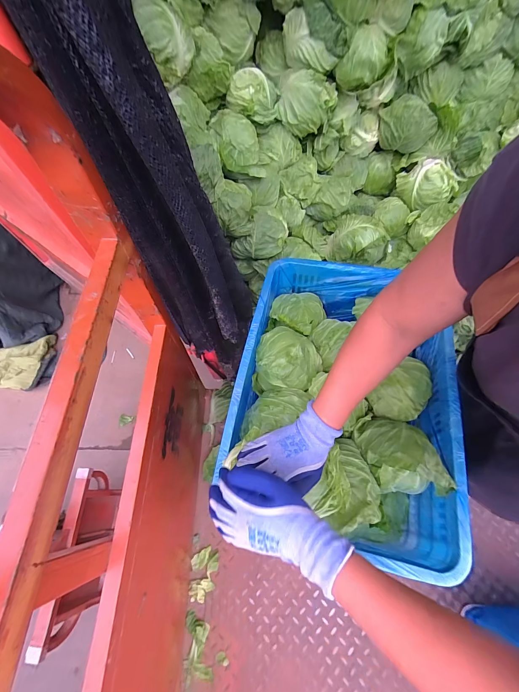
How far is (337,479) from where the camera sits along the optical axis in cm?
49.9

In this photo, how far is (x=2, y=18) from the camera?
32.3 cm

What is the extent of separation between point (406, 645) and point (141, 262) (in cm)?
63.1

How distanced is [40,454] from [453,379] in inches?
26.40

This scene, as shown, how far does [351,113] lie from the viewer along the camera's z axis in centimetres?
90.2

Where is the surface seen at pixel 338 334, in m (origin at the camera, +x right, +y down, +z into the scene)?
(0.184, -0.027, 0.672)

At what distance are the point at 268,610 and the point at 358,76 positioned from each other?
1625 mm

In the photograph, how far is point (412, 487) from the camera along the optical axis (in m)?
0.536

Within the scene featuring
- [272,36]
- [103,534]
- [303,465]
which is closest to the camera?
[303,465]

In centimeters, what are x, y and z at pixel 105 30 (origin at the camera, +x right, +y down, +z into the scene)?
(-16.6, -34.0, 31.0)

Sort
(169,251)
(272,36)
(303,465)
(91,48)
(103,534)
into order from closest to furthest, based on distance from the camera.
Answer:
(91,48) < (303,465) < (169,251) < (272,36) < (103,534)

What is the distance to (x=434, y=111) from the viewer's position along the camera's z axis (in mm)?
885

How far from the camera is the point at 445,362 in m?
0.589

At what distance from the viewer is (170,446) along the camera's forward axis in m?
0.764

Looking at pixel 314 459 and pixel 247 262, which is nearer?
pixel 314 459

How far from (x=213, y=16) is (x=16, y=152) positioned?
0.671 metres

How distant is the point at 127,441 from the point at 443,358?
2.407 meters

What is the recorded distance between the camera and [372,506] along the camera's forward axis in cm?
49.2

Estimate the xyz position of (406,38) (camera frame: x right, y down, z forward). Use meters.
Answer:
(0.402, -0.839, 0.785)

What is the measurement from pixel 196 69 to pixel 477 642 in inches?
43.31

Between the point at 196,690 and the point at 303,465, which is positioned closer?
the point at 303,465

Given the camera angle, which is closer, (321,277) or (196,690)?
(321,277)

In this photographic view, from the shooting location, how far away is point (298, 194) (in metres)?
0.968
